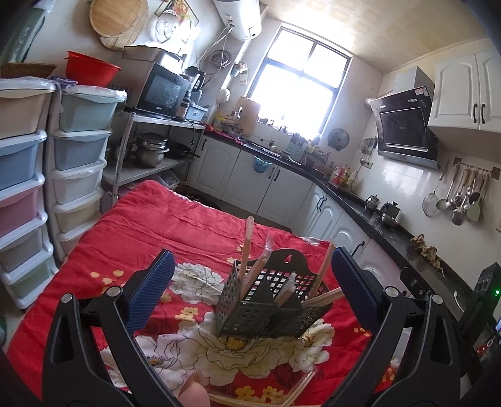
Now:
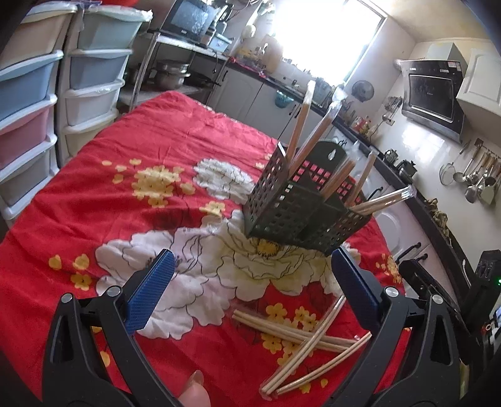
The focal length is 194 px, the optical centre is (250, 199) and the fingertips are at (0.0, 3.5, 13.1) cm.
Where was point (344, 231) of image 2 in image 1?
[309, 319]
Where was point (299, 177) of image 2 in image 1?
[256, 288]
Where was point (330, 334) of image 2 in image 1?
[299, 403]
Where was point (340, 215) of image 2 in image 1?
[299, 312]
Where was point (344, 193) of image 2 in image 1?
[304, 288]
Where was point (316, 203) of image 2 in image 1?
[272, 309]
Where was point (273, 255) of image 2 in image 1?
[241, 348]
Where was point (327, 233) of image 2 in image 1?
[291, 324]
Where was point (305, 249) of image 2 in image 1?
[272, 339]
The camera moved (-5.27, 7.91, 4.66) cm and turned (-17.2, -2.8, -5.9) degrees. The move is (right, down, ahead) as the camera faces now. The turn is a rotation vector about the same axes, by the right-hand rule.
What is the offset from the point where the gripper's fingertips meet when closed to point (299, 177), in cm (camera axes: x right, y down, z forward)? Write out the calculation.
Same point in image 1: (256, 288)
Lens distortion: too large to triangulate
Estimated depth ≈ 29.1 cm
Right of the camera ≈ 7.6 cm
Down from the camera ≈ -3.5 cm
Offset = (right, down, depth) - fingertips = (7.6, -3.5, 29.1) - (0.0, 3.5, 13.1) = (7.6, -7.0, 16.0) cm
Between the fingers? no
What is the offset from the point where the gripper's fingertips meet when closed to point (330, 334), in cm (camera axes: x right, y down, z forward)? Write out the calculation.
Same point in image 1: (299, 403)
Lens distortion: too large to triangulate
Estimated depth ≈ 19.9 cm
Right of the camera ≈ 11.0 cm
Down from the camera ≈ 18.4 cm
Offset = (right, down, depth) - fingertips = (11.0, 18.4, 19.9) - (0.0, 3.5, 13.1) = (11.0, 14.9, 6.8) cm
Between the fingers? no
